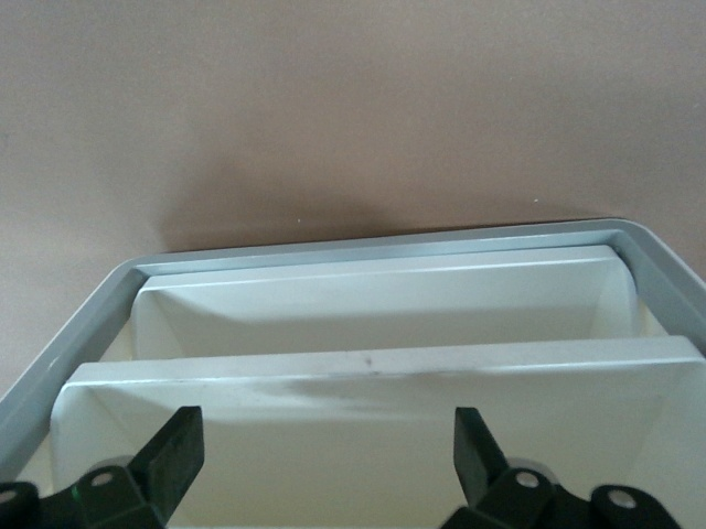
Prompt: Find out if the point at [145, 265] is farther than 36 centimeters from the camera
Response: No

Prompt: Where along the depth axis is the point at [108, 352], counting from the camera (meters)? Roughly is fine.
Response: It's roughly 0.21 meters from the lens.

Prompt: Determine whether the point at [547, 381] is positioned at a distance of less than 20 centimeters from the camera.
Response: Yes

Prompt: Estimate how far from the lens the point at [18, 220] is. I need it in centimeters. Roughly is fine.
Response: I'd estimate 25 centimeters.

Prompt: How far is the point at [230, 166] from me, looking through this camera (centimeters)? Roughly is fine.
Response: Approximately 22 centimeters.

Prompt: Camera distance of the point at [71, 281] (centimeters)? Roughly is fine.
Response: 28 centimeters, roughly.

